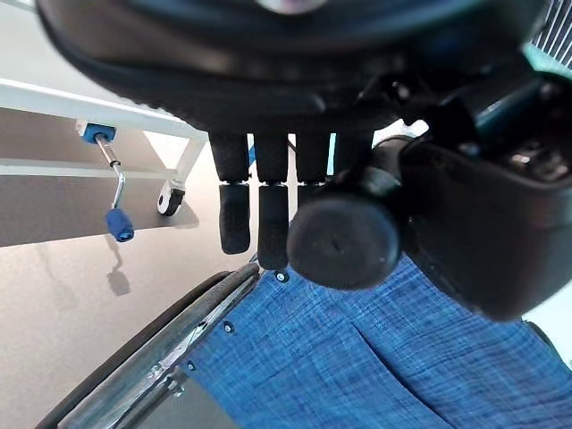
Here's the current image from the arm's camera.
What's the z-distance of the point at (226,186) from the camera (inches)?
5 in
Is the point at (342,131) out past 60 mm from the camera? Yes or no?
yes
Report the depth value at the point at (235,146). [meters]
0.11 m
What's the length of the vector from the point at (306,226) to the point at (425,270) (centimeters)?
3 cm
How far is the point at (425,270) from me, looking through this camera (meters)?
0.07 m
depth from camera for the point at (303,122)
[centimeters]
7 cm
